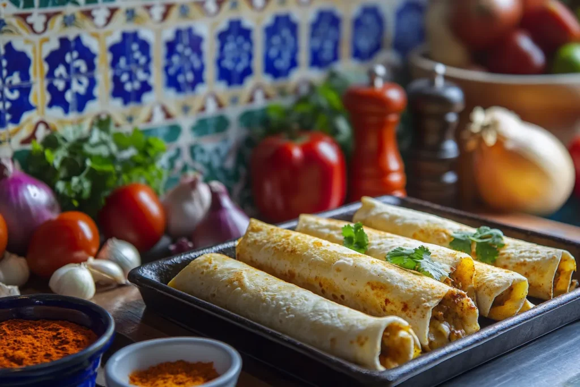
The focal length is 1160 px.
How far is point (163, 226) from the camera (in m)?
0.95
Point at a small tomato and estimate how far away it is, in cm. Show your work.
Position in the image: (62, 243)
Edge pixels: (28, 263), (94, 223)
Size in pixels = sqrt((94 - 28)^2 + (263 - 223)^2) = 77 px
Physical size ≈ 5.8 cm
Depth = focal length * physical size / size in pixels = 1160 * 5.8 / 77 = 87.4 cm
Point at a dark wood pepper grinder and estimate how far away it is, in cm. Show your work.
Position in the image: (434, 138)
Edge pixels: (433, 201), (436, 65)
Size in pixels = sqrt((436 - 433)^2 + (201 - 65)^2) = 136 px
Physical size ≈ 12.5 cm
Depth = focal length * physical size / size in pixels = 1160 * 12.5 / 136 = 106.6 cm
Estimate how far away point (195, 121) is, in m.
1.03
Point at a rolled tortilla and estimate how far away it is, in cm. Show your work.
Position in the image: (299, 313)
Edge pixels: (181, 271), (417, 354)
Size in pixels = sqrt((417 - 181)^2 + (354 - 271)^2) = 250 px
Physical size ≈ 16.0 cm
Depth = focal length * physical size / size in pixels = 1160 * 16.0 / 250 = 74.2 cm
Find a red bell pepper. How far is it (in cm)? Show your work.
Position in the image: (297, 175)
Edge pixels: (252, 187), (345, 163)
Size in pixels = sqrt((345 - 252)^2 + (187 - 163)^2) = 96 px
Physical size ≈ 8.5 cm
Depth = focal length * physical size / size in pixels = 1160 * 8.5 / 96 = 102.7 cm
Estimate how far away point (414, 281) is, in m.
0.76
